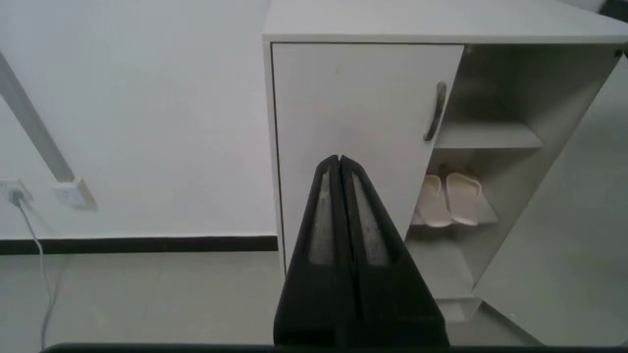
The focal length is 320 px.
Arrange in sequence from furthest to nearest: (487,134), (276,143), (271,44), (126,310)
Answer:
(126,310) → (487,134) → (276,143) → (271,44)

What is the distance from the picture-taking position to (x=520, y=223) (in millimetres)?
561

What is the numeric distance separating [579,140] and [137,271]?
1002mm

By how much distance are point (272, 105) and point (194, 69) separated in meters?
0.31

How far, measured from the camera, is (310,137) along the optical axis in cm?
40.8

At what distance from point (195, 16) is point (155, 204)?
18.72 inches

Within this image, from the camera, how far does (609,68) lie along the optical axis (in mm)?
402

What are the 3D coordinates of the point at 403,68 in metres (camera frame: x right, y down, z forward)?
(0.102, -0.127, 0.360)

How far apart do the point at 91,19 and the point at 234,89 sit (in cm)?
25.3

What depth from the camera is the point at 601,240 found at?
479mm

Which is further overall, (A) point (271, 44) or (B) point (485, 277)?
(B) point (485, 277)

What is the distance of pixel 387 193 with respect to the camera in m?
0.49

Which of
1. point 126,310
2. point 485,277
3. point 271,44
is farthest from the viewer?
point 126,310

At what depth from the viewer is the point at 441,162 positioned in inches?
29.63

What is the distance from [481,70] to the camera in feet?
2.04

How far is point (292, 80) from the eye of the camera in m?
0.36

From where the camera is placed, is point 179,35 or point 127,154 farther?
point 127,154

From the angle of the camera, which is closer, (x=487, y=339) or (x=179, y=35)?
(x=179, y=35)

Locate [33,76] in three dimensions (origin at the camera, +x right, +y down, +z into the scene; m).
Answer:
(-0.516, -0.193, 0.592)

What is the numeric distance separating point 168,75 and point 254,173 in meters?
0.27

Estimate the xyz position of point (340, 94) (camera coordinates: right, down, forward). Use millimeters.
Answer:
(33, -100, 373)

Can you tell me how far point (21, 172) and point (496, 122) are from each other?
1010 millimetres

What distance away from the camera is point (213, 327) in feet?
2.56
